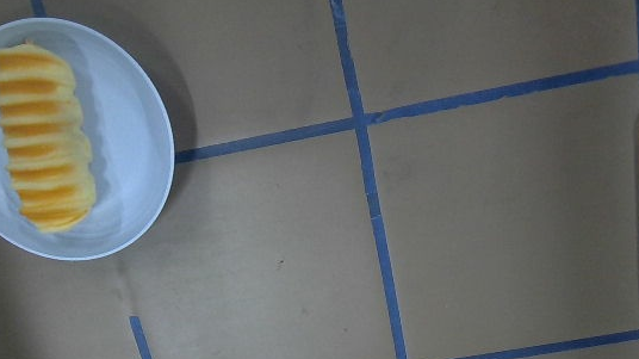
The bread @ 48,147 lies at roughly 17 in from the camera.
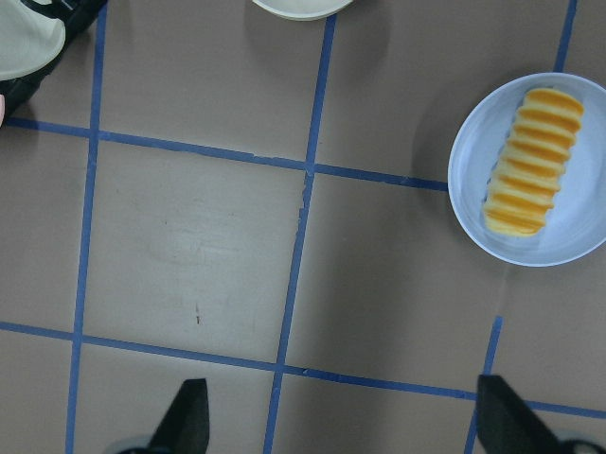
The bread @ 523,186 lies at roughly 17 in from the camera.
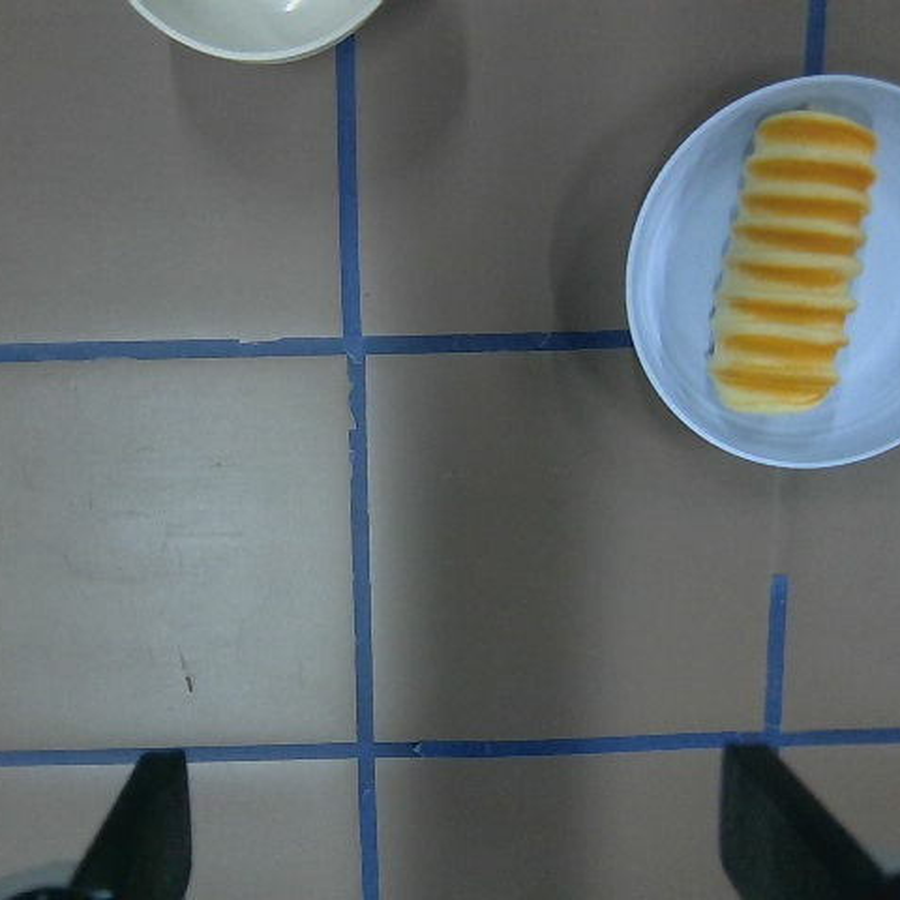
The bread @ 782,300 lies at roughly 17 in from the camera.
